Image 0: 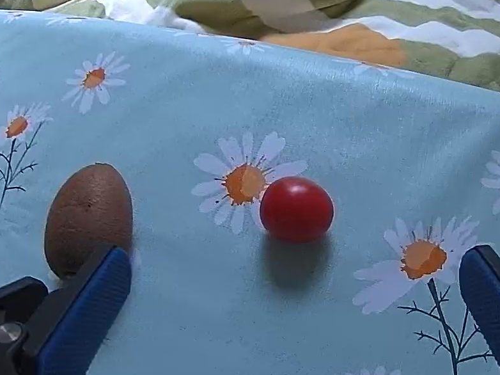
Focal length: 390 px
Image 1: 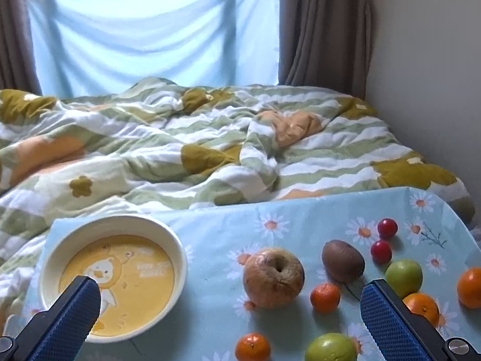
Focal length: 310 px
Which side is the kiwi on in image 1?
Right

